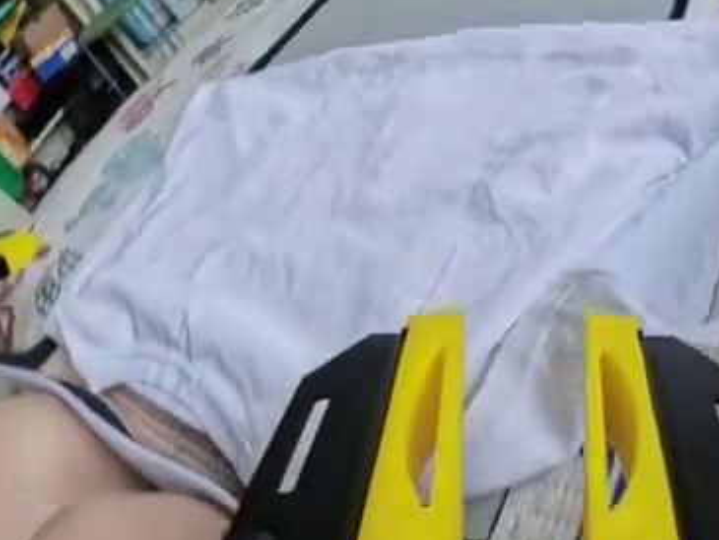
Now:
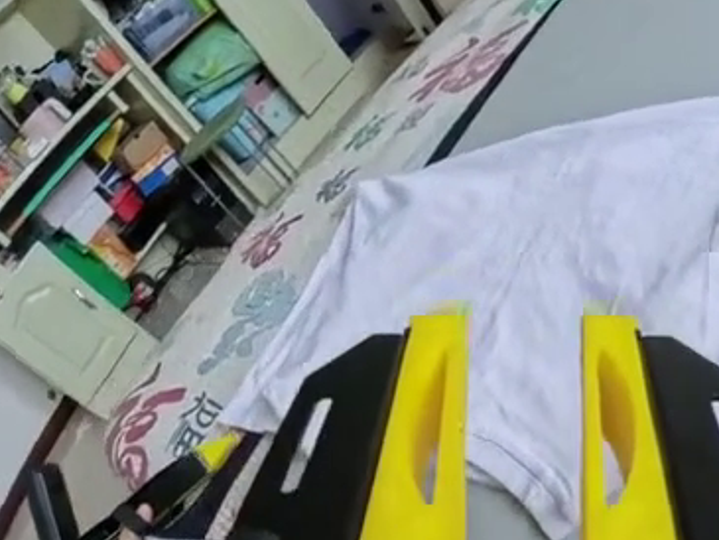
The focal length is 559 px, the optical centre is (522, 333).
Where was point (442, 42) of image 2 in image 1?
out of view
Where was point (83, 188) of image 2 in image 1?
out of view
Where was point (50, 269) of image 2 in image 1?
out of view
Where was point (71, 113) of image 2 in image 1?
out of view
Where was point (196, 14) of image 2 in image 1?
out of view
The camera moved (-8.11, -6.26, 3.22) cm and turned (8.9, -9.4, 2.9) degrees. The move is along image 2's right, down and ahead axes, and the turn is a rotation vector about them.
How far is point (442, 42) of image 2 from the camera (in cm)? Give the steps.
Same point in image 1: out of view, so can't triangulate
Estimated depth ≈ 109.2 cm
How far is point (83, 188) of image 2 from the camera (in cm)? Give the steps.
Same point in image 1: out of view, so can't triangulate
Estimated depth ≈ 201.9 cm
